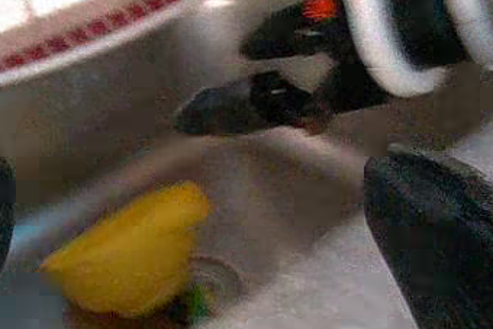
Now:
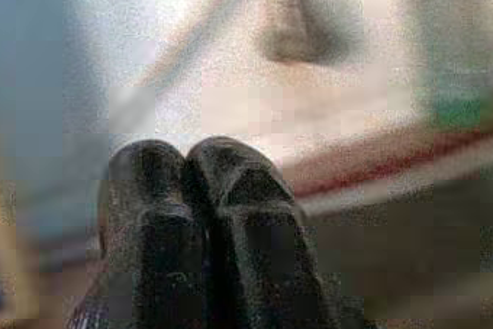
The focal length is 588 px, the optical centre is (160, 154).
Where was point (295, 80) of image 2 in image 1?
out of view
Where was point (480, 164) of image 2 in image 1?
[163, 22]
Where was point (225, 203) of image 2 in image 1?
on the gripper
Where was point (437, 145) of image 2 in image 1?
[127, 7]
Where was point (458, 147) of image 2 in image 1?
[144, 7]
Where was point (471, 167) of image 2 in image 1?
[155, 26]
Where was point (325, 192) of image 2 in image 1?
[15, 60]
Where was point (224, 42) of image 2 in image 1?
out of view
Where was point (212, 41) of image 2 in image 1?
out of view
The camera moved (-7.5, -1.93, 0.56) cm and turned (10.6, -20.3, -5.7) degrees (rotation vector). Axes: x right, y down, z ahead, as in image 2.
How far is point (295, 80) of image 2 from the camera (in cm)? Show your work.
In image 1: out of view, so can't triangulate
Estimated depth ≈ 53.2 cm
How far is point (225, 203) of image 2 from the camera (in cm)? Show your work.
In image 1: it moves with the camera, so can't triangulate
Estimated depth ≈ 7.9 cm
